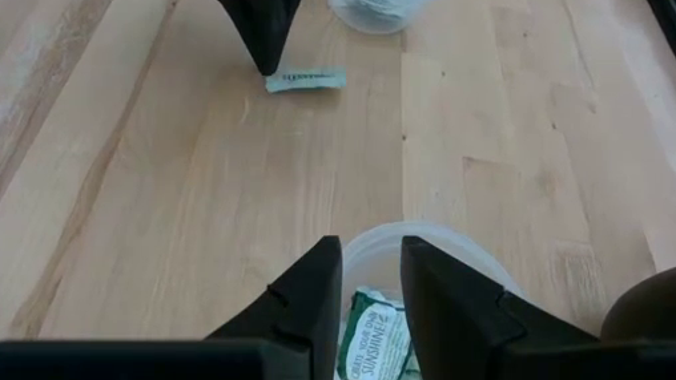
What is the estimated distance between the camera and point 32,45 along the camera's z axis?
0.289 m

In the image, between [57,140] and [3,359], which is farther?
[57,140]

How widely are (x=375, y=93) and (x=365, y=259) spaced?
0.159 meters

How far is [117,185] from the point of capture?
9.95 inches

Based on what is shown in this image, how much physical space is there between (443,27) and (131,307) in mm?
343

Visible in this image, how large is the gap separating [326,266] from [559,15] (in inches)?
18.72

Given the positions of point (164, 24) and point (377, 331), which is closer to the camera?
point (377, 331)

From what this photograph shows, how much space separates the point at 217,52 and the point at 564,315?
11.84 inches

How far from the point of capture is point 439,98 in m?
0.348

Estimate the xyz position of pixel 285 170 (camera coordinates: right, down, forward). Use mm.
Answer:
(-35, -13, 283)

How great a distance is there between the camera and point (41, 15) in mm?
304

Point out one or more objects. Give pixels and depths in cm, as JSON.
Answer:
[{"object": "cup", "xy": [375, 266], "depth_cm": 23.0}]

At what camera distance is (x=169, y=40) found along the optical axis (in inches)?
12.51

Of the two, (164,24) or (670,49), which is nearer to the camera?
(164,24)

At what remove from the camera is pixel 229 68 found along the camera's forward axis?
0.317 metres

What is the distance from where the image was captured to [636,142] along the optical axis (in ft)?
1.222

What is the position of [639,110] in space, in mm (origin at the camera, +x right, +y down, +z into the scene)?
(275, -73, 396)

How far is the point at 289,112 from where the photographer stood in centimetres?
30.8
